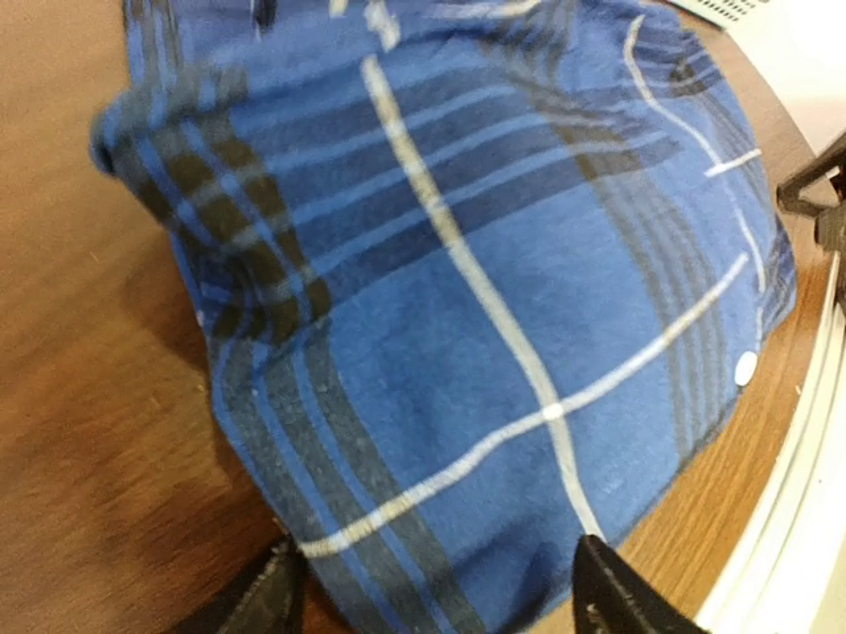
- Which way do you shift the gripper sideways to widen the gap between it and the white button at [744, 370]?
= left
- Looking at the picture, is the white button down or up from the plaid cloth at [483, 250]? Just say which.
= down
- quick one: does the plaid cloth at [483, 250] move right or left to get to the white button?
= right
